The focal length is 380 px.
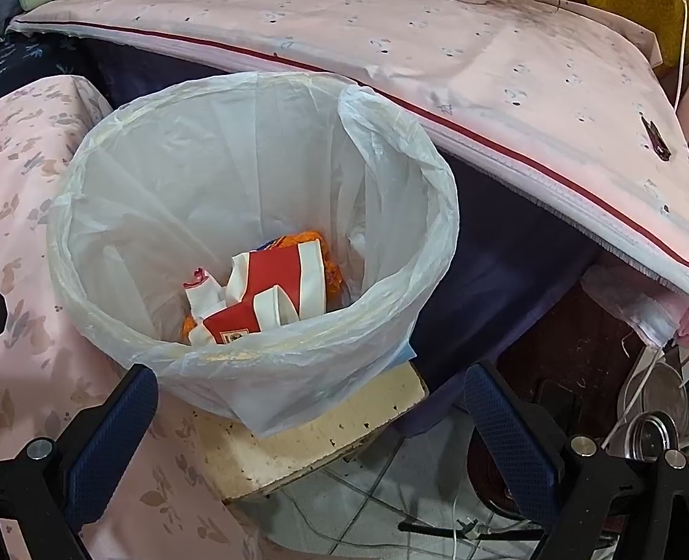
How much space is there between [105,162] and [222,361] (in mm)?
192

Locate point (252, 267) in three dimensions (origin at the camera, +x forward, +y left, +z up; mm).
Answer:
(332, 82, 11)

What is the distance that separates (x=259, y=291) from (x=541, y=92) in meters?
0.31

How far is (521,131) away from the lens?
0.23 metres

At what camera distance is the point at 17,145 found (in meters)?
0.23

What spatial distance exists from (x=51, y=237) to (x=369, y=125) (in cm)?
22.2

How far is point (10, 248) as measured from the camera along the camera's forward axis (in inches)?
6.84

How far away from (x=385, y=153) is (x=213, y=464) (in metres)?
0.33

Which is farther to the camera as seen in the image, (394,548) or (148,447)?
(394,548)

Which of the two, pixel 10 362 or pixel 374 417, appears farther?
pixel 374 417

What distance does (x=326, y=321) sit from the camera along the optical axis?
15.3 cm

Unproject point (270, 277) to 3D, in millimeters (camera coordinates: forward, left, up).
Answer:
(325, 64, 2)

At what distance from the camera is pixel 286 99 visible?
287mm

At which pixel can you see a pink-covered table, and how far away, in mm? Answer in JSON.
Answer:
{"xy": [371, 27], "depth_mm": 324}

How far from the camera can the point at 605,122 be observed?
272 millimetres

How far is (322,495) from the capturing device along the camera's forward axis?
75.8cm

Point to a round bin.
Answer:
(248,243)

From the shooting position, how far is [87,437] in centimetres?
6.5

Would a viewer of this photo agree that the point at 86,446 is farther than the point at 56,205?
No

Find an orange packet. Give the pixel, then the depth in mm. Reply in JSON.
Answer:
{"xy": [303, 243], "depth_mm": 377}
